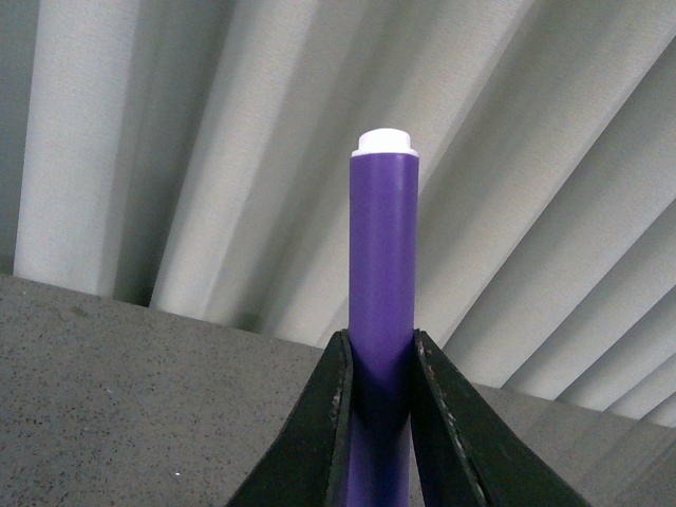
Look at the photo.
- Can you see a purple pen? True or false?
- true
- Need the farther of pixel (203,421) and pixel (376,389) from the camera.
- pixel (203,421)
